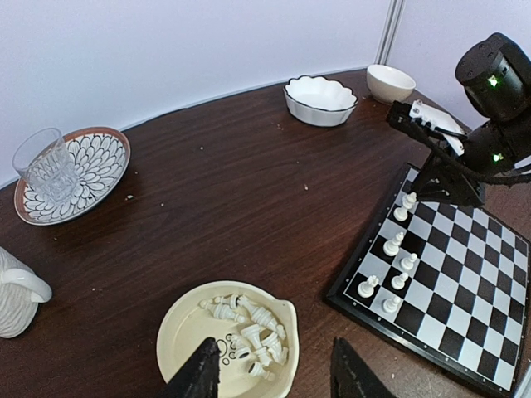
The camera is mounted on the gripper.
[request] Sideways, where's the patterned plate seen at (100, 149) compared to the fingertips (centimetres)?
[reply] Left: 29.2 centimetres
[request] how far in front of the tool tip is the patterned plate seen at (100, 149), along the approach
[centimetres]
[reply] 33.8 centimetres
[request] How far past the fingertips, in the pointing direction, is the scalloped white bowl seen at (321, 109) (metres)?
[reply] 0.414 metres
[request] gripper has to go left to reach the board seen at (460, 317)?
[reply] No
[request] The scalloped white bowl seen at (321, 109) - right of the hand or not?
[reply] Yes
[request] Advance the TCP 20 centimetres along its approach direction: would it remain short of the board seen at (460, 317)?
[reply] No
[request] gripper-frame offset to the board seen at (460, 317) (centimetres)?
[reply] Right: 21.8 centimetres, down: 13.9 centimetres and forward: 12.4 centimetres
